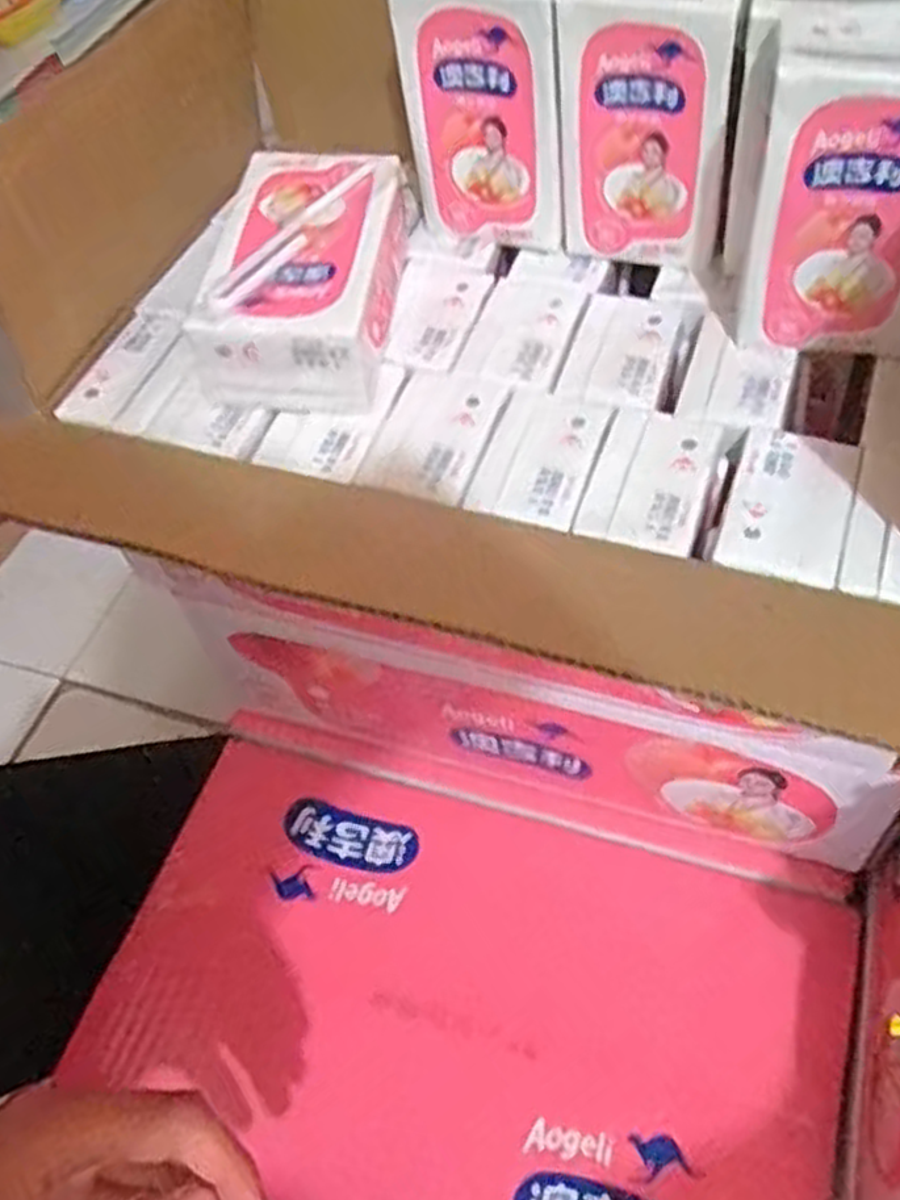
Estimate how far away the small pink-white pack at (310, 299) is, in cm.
38.9
